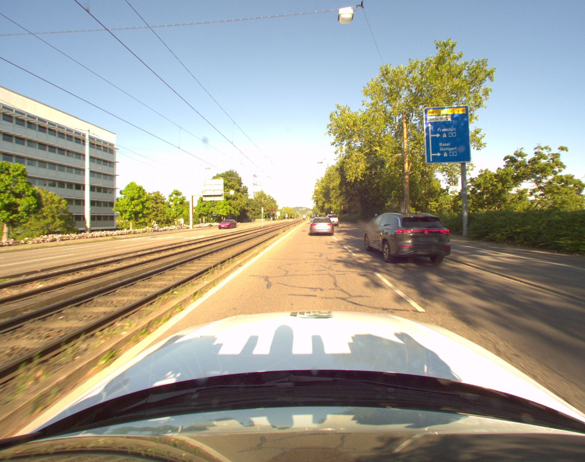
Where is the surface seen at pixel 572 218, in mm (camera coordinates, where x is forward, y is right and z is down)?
(8634, 10040, -432)

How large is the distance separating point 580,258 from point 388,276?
6.58 meters

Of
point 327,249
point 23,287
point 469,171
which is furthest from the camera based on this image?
point 469,171

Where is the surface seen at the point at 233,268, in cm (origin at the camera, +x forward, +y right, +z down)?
(741, -163, 103)

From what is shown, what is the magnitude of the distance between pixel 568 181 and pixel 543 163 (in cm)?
225

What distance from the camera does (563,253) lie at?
8684mm

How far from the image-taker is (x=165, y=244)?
1923 centimetres

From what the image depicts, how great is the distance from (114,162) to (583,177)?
8532cm

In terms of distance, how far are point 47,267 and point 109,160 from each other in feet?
225

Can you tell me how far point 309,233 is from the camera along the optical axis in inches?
887

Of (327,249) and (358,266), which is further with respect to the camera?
(327,249)

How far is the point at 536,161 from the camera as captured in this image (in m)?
18.5

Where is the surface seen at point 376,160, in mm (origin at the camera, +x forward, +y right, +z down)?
(31422, 10723, -8734)

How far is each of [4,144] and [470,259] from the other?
68.6 metres

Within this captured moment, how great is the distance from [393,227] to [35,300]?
28.8ft

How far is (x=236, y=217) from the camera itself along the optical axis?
79.9m

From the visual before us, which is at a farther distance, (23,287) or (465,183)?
(465,183)

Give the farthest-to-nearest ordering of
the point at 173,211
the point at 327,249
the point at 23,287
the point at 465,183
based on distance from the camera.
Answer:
the point at 173,211 → the point at 465,183 → the point at 327,249 → the point at 23,287

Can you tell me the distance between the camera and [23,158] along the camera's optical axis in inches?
1930

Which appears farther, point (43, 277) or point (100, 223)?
point (100, 223)

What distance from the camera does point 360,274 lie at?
22.1 ft

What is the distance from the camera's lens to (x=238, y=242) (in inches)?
739

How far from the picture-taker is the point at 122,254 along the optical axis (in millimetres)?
12987
